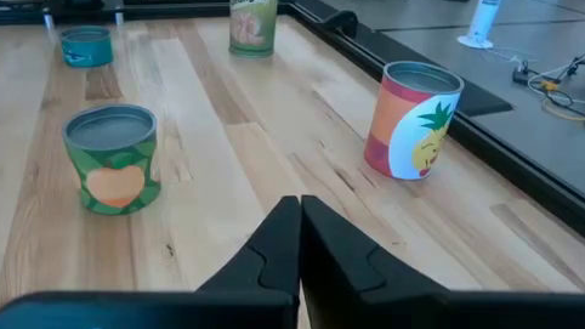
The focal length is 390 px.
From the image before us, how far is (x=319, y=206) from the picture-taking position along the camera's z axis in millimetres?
97

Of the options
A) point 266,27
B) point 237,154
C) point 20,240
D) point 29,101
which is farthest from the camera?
point 266,27

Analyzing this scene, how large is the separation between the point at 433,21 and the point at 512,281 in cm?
445.1

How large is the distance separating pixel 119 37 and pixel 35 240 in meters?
0.421

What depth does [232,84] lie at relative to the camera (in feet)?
1.581

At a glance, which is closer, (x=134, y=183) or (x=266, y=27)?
(x=134, y=183)

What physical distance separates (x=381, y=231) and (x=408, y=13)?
4564mm

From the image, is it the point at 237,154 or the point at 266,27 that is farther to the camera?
the point at 266,27

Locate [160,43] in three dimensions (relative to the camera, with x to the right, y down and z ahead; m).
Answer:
(-0.201, -0.185, 0.574)

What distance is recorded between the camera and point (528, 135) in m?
2.464

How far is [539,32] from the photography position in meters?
3.878

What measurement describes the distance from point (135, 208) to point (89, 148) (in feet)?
0.195

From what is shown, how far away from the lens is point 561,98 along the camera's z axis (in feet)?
9.458

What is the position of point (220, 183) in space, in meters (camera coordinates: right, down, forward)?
(-0.061, 0.016, 0.326)

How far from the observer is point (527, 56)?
3.370 metres

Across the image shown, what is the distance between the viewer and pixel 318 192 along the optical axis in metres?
0.331

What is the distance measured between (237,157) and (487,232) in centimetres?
21.3

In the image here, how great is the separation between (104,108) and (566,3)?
19.528 ft

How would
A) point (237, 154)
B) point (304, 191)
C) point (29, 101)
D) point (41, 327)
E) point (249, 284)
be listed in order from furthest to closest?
point (29, 101)
point (237, 154)
point (304, 191)
point (249, 284)
point (41, 327)

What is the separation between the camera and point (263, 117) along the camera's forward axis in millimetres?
423

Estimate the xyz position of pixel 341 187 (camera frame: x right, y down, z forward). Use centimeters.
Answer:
(4.1, 1.9, 34.0)

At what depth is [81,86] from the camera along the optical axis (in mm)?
434
